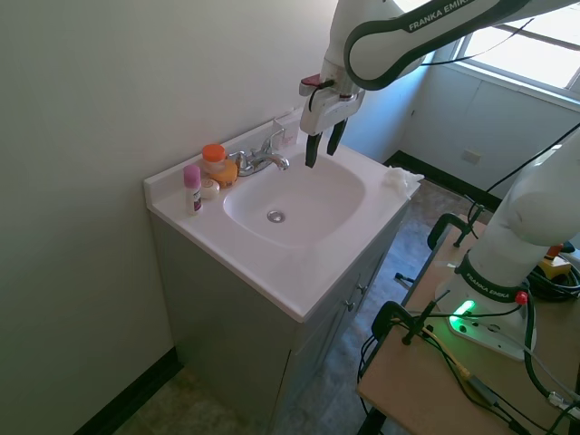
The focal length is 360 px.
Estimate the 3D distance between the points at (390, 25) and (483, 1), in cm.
12.0
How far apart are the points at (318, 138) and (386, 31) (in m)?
0.260
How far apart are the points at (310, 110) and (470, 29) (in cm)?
28.8
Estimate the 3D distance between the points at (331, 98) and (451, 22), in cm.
24.6
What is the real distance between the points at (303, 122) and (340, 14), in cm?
19.4
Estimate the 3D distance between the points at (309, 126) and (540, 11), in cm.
38.1
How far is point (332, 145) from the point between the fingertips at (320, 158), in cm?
4.5
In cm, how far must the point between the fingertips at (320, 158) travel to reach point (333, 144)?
4.8
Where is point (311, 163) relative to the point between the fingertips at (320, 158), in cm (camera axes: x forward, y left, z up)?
-3.9, 2.4, -1.9
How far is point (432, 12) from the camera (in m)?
0.489
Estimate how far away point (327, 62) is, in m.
0.677
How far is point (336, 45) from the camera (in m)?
0.650
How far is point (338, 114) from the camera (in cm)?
74.7
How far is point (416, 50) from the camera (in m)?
0.517
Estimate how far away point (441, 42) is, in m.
0.501
